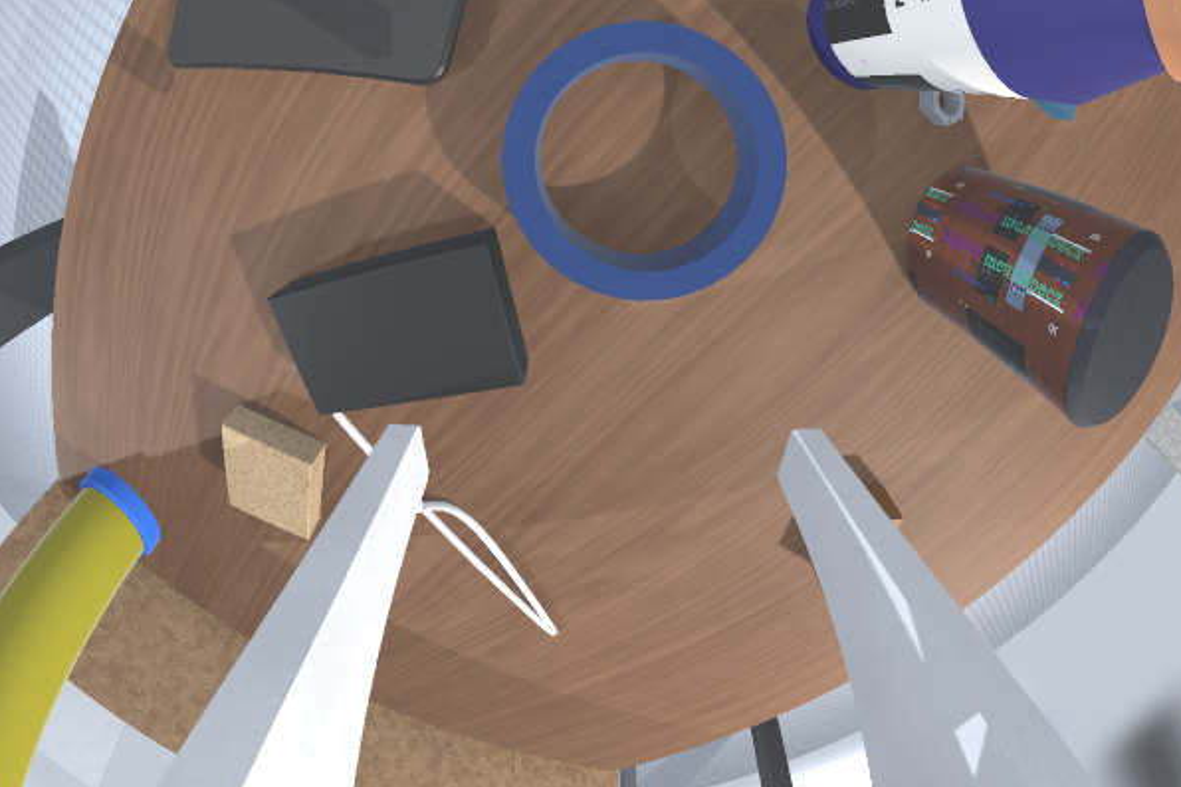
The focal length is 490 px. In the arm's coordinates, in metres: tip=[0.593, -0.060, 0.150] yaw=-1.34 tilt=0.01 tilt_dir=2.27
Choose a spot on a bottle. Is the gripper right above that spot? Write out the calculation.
Bottle: pixel (973, 48)
Going straight down, the gripper lands at: (596, 299)
Error right in the picture ≈ 0.086 m
Error up in the picture ≈ 0.106 m
Picture right, in the arm's axes = (cos(yaw), sin(yaw)) = (cos(-1.34), sin(-1.34)) = (0.229, -0.973)
Picture up, in the arm's axes = (-sin(yaw), cos(yaw)) = (0.973, 0.229)
Move = error right × picture right + error up × picture up = 0.086 × (0.229, -0.973) + 0.106 × (0.973, 0.229) = (0.123, -0.059) m
Target = tip + move = (0.593, -0.060) + (0.123, -0.059) = (0.716, -0.119) m
Length of the move = √(0.123² + (-0.059)²) = 0.136 m
Lined up (within 0.02 m)? 0.136 ≥ 0.02, so no
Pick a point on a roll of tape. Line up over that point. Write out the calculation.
Roll of tape: pixel (728, 224)
Going straight down, the gripper lands at: (596, 299)
Error right in the picture ≈ 0.047 m
Error up in the picture ≈ 0.037 m
Picture right, in the arm's axes = (cos(yaw), sin(yaw)) = (cos(-1.34), sin(-1.34)) = (0.229, -0.973)
Picture up, in the arm's axes = (-sin(yaw), cos(yaw)) = (0.973, 0.229)
Move = error right × picture right + error up × picture up = 0.047 × (0.229, -0.973) + 0.037 × (0.973, 0.229) = (0.047, -0.037) m
Target = tip + move = (0.593, -0.060) + (0.047, -0.037) = (0.640, -0.097) m
Length of the move = √(0.047² + (-0.037)²) = 0.060 m
Already lined up (within 0.02 m)? 0.060 ≥ 0.02, so no
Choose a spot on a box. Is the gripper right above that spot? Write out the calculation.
Box: pixel (405, 326)
Going straight down, the gripper lands at: (596, 299)
Error right in the picture ≈ -0.075 m
Error up in the picture ≈ -0.003 m
Picture right, in the arm's axes = (cos(yaw), sin(yaw)) = (cos(-1.34), sin(-1.34)) = (0.229, -0.973)
Picture up, in the arm's axes = (-sin(yaw), cos(yaw)) = (0.973, 0.229)
Move = error right × picture right + error up × picture up = -0.075 × (0.229, -0.973) + (-0.003) × (0.973, 0.229) = (-0.020, 0.072) m
Target = tip + move = (0.593, -0.060) + (-0.020, 0.072) = (0.573, 0.012) m
Length of the move = √((-0.020)² + 0.072²) = 0.075 m
Lined up (within 0.02 m)? 0.075 ≥ 0.02, so no
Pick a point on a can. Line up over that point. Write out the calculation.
Can: pixel (1045, 286)
Going straight down, the gripper lands at: (596, 299)
Error right in the picture ≈ 0.140 m
Error up in the picture ≈ 0.048 m
Picture right, in the arm's axes = (cos(yaw), sin(yaw)) = (cos(-1.34), sin(-1.34)) = (0.229, -0.973)
Picture up, in the arm's axes = (-sin(yaw), cos(yaw)) = (0.973, 0.229)
Move = error right × picture right + error up × picture up = 0.140 × (0.229, -0.973) + 0.048 × (0.973, 0.229) = (0.079, -0.125) m
Target = tip + move = (0.593, -0.060) + (0.079, -0.125) = (0.672, -0.185) m
Length of the move = √(0.079² + (-0.125)²) = 0.148 m
Already lined up (within 0.02 m)? 0.148 ≥ 0.02, so no
